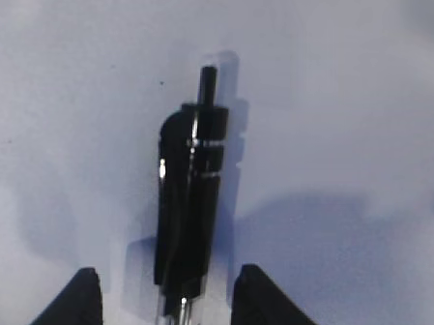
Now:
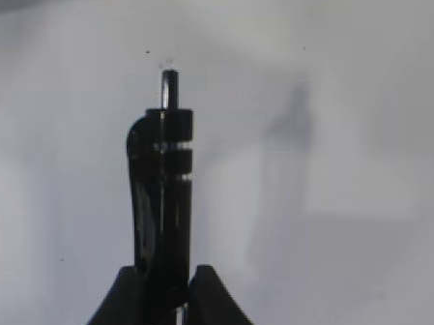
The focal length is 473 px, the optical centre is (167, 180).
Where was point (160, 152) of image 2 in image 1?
moved
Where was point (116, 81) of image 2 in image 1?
out of view
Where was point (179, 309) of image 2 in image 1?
moved
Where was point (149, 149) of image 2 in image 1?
moved
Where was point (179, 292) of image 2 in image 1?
on the gripper
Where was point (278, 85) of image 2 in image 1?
out of view
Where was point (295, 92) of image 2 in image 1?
out of view
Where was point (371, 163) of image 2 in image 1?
out of view
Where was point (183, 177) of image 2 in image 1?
moved
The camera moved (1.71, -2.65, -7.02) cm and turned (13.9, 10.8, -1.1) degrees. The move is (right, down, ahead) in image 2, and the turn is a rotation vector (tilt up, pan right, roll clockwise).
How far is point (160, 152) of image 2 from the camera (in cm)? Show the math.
Match in image 1: it moved, so can't triangulate
Depth by eye ≈ 10.5 cm
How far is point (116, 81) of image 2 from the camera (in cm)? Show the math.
Match in image 1: out of view, so can't triangulate
Depth by eye ≈ 19.0 cm
